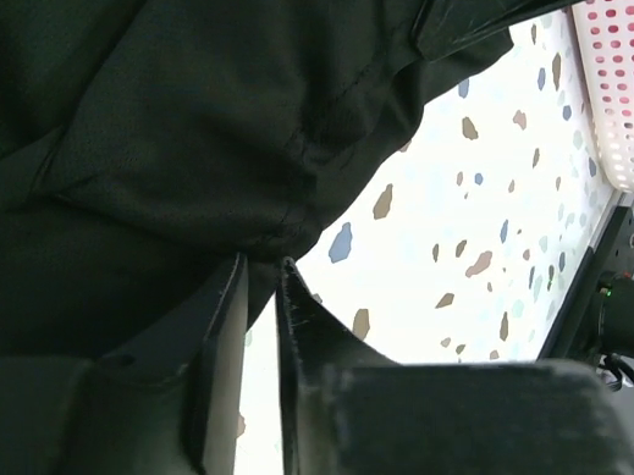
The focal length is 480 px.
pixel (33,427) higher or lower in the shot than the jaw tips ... lower
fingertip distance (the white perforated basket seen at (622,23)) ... 30.9 centimetres
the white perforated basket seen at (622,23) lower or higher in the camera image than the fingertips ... higher
